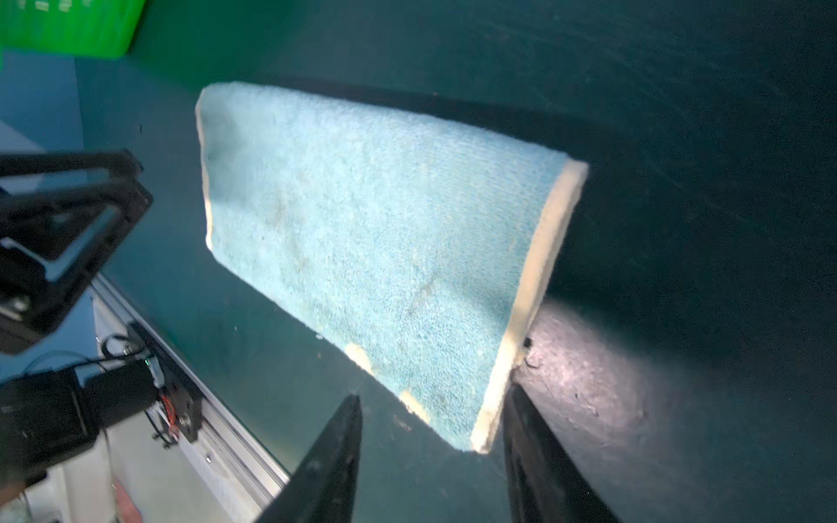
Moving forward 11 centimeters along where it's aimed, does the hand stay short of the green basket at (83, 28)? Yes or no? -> Yes
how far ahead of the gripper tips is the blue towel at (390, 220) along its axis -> About 0.072 meters, forward only.
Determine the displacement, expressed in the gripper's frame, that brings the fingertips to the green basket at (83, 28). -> Move 0.313 meters to the left, 0.133 meters up and 0.270 meters forward.
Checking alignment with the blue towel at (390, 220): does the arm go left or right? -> Left for the blue towel at (390, 220).
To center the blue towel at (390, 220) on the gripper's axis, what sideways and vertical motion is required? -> To line the gripper up with the blue towel at (390, 220) in its own frame, it should move 0.013 meters to the left and 0.033 meters up.
